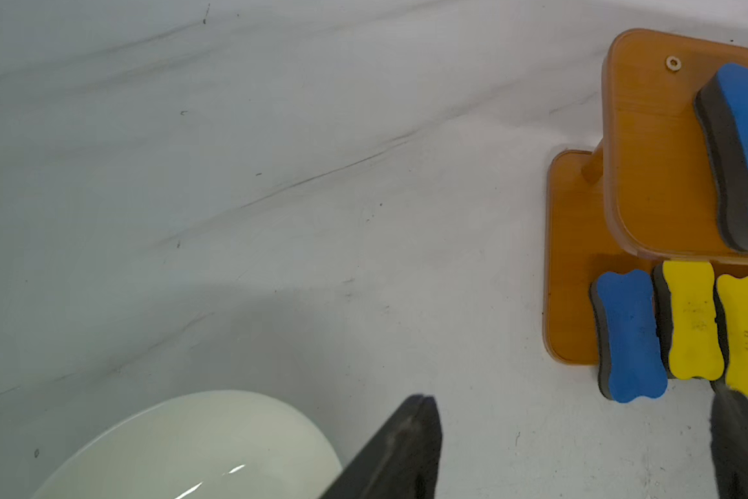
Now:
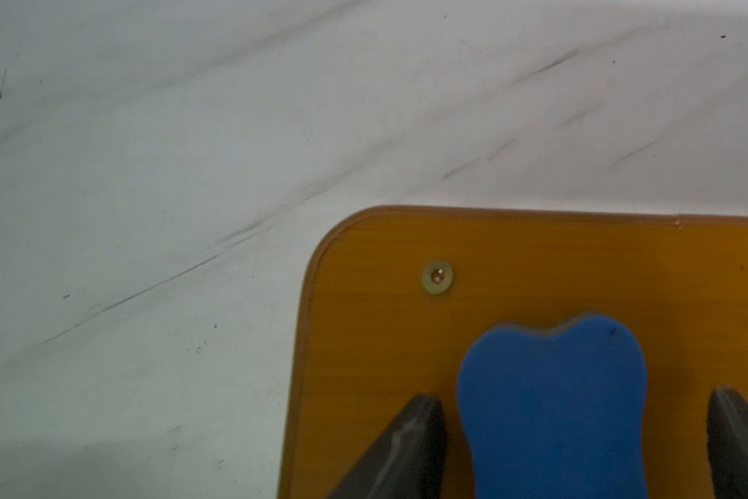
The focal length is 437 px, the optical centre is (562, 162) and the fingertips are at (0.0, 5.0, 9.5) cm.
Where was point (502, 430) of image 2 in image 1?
[741, 99]
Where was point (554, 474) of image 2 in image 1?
out of view
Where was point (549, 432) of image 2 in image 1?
out of view
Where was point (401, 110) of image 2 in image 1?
[516, 64]
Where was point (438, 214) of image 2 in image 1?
[669, 36]
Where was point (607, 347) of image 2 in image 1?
out of view
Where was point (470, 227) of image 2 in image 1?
[686, 43]
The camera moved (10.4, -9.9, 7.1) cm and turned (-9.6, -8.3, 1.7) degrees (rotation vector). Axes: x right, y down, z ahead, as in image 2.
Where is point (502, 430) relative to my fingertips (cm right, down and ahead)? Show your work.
Match in image 1: (741, 99)
Lens distortion: small
Corrected for the turn = (741, 99) rotated by (9.6, 8.3, -1.7) degrees = (827, 6)
Shift in y = 6 - 430 = -424 px
Pixels from centre = 6 - 162 = -156 px
Depth = (focal length · move down - pixels from centre · move ahead) / shift = (437 · (-9.9) - (-156) · 7.1) / (-424) = (-4326.3 - (-1107.6)) / (-424) = -3218.7 / (-424) = 7.6 cm
Right of the camera ≈ -1.1 cm
Down from the camera ≈ 4.4 cm
Offset = (right, down, depth) - fingertips = (-1.1, 4.4, 7.6) - (0.0, 5.0, 9.5) = (-1.1, -0.6, -1.9) cm
Between the fingers? maybe
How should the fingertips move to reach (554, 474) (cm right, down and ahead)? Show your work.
Match in image 1: out of view, so can't triangulate
Depth by eye ≈ 7.8 cm
Right of the camera ≈ -0.2 cm
Down from the camera ≈ 5.2 cm
Offset = (right, down, depth) - fingertips = (-0.2, 5.2, 7.8) - (0.0, 5.0, 9.5) = (-0.2, 0.2, -1.7) cm
Between the fingers? yes
